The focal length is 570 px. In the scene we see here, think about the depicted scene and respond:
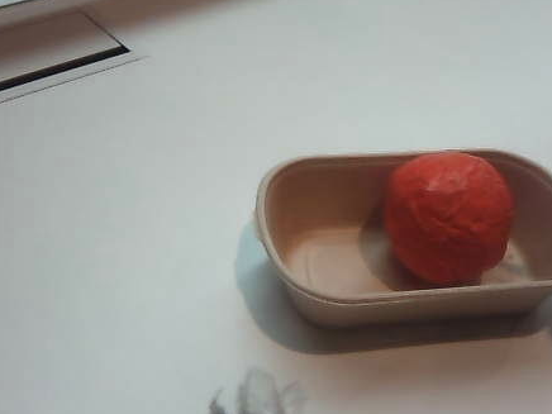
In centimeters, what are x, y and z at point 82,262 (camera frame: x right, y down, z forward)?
(-11.5, 3.3, 34.5)

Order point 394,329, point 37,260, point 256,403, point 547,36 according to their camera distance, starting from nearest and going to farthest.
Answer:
point 256,403, point 394,329, point 37,260, point 547,36

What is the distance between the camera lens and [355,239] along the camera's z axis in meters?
0.367

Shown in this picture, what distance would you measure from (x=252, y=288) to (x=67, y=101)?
237 mm

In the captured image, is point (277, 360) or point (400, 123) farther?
point (400, 123)

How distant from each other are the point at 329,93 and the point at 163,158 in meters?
0.159

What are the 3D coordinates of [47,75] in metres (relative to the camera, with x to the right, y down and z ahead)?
(-0.191, -0.110, 0.488)

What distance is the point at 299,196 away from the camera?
354 mm

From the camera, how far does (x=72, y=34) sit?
0.537 meters

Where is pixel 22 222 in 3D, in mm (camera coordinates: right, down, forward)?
(-160, 10, 368)

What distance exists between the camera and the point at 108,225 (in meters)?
0.368

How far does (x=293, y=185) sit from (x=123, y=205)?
11.7cm

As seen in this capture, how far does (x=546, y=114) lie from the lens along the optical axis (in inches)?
19.01

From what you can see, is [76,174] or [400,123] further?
[400,123]

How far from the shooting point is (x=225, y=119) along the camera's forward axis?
17.96 inches

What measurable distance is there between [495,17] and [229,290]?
453mm

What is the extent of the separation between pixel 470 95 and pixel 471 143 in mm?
69

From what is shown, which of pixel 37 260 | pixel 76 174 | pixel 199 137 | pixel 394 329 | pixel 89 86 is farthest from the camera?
pixel 89 86

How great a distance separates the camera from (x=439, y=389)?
295 mm

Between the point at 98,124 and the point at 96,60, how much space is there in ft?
0.308

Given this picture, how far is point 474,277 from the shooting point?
1.060 ft

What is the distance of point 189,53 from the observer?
52.5 cm

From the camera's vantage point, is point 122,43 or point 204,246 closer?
point 204,246
